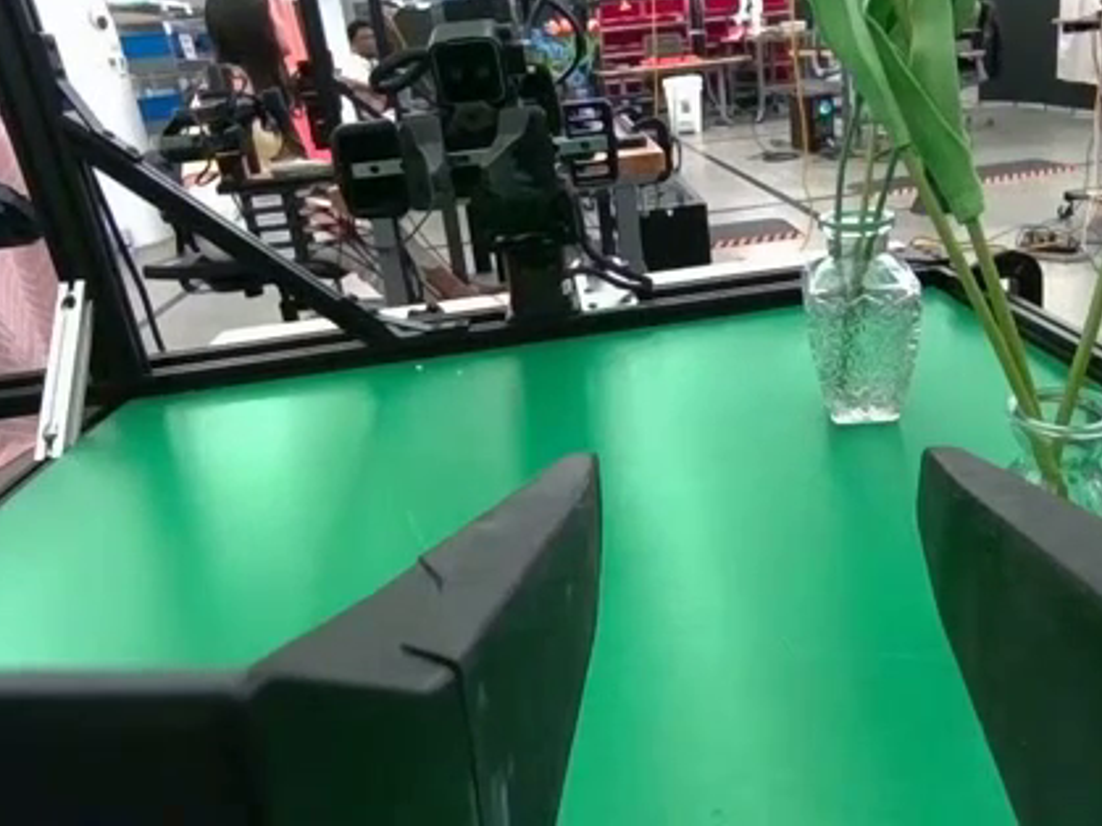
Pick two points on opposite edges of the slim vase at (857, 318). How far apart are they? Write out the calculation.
Real span ≈ 6.9 cm
Endpoints: (808, 318), (919, 318)
Apparent span = 919 − 808 = 111 px
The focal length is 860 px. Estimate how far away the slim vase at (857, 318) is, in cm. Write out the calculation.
Depth = focal length × real span / apparent span = 860 × 6.9 / 111 = 53.5 cm
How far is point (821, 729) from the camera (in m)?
0.320
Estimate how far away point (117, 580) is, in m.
0.473
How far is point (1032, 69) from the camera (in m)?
5.471
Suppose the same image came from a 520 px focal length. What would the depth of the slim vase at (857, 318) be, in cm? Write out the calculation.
Depth = focal length × real span / apparent span = 520 × 6.9 / 111 = 32.3 cm
